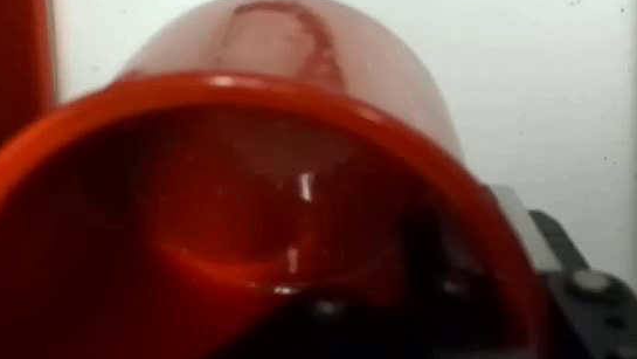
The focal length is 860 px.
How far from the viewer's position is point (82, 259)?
0.178 m

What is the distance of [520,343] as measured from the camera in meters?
0.122

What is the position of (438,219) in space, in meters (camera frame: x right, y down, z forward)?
(0.022, 0.007, 0.158)

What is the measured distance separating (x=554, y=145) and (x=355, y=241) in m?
0.098

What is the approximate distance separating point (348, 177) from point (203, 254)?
39 millimetres

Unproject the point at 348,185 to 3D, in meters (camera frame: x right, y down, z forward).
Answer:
(0.007, 0.001, 0.204)

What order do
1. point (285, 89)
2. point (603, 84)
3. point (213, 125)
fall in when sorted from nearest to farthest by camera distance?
1. point (285, 89)
2. point (213, 125)
3. point (603, 84)

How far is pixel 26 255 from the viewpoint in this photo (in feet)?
0.507

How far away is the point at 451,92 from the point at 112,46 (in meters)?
0.130

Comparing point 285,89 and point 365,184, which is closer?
point 285,89

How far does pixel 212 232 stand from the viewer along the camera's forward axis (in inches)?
8.07

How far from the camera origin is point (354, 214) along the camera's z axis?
20.4 cm

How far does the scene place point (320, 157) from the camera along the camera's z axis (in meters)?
0.206

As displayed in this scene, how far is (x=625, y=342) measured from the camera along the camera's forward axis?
116mm

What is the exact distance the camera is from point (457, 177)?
121mm

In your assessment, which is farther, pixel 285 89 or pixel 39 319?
pixel 39 319
